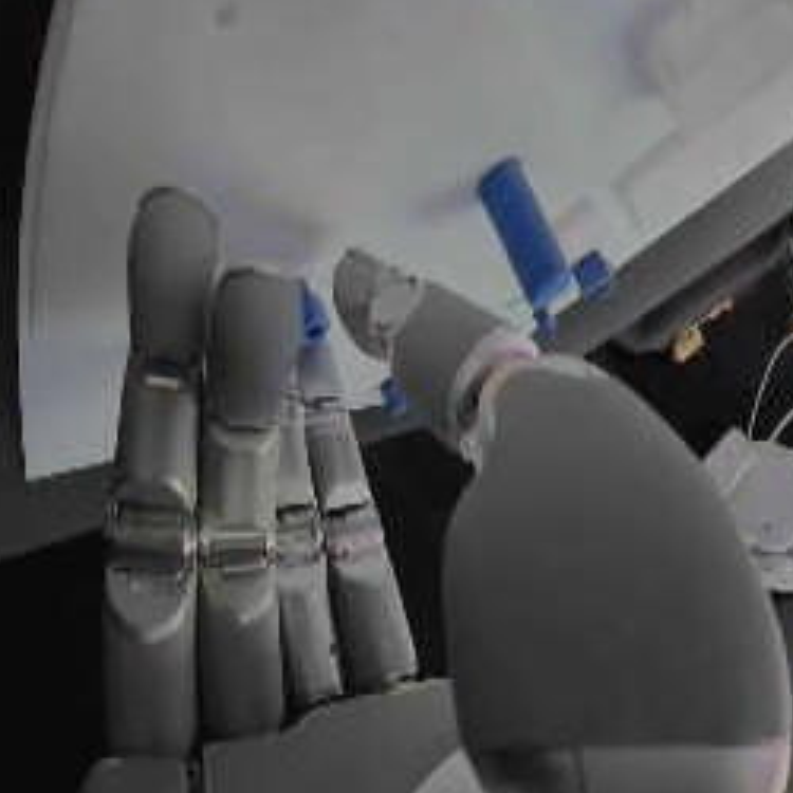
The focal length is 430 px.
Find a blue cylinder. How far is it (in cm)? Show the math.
Pixel: (528, 242)
Endpoints: (494, 165), (554, 298)
Apparent span = sqrt((554 - 494)**2 + (298 - 165)**2) = 146 px
Physical span ~ 4.1 cm
Depth = focal length * physical span / apparent span = 430 * 4.1 / 146 = 12.1 cm
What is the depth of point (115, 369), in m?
0.129
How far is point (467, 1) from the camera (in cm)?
7.6
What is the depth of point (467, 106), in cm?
10.6
